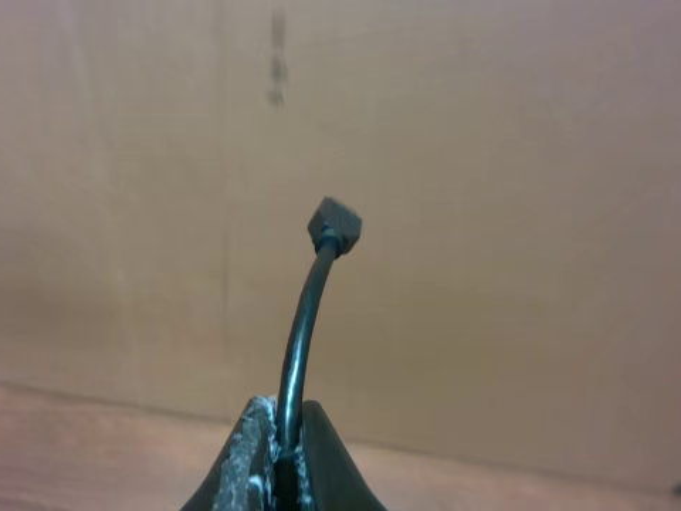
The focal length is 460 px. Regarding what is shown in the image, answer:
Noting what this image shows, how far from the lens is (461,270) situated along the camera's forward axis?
522 mm

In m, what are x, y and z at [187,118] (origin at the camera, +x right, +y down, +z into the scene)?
(-0.149, -0.133, 0.434)

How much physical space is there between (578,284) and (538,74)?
0.24m

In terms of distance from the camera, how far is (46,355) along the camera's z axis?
654mm

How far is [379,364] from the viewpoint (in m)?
0.62

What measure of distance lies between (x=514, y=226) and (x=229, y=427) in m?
0.51

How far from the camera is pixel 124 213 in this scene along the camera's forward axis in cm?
50.0

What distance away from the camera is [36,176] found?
47.8cm

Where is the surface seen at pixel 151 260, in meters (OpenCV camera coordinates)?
(-0.230, 0.006, 0.538)

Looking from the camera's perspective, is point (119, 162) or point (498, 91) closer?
point (498, 91)

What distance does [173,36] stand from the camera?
0.39 m

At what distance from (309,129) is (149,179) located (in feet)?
0.60

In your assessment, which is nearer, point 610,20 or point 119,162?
point 610,20

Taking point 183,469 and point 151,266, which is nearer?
point 151,266

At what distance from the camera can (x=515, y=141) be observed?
1.421 feet

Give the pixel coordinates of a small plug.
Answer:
(338,223)

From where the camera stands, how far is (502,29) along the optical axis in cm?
38.0

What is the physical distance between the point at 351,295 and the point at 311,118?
0.22m
